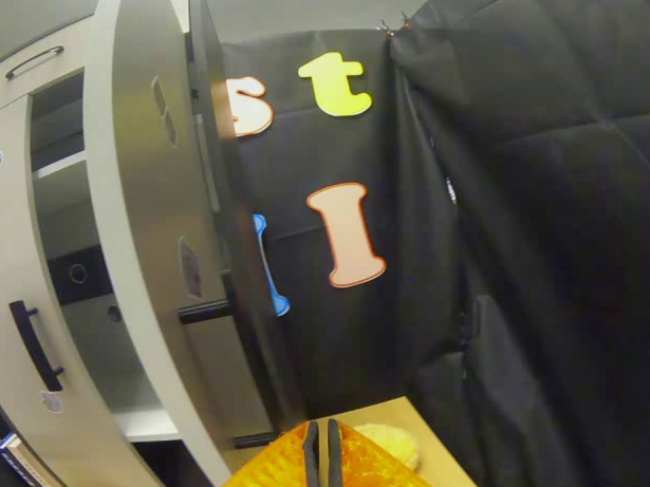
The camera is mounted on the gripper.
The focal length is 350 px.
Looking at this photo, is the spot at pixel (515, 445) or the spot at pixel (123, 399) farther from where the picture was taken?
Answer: The spot at pixel (515, 445) lies farther out.
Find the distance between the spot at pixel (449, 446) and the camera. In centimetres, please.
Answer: Somewhere near 89.5 cm.
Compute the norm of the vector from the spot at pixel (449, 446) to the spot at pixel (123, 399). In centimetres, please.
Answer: Just about 101.5 cm.
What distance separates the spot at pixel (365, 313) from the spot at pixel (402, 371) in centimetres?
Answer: Approximately 26.6 cm.
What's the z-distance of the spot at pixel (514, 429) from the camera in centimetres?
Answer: Estimated at 71.4 cm.
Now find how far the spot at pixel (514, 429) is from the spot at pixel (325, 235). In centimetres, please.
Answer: Approximately 84.1 cm.
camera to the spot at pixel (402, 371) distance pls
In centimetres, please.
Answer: Roughly 97.3 cm from the viewpoint.
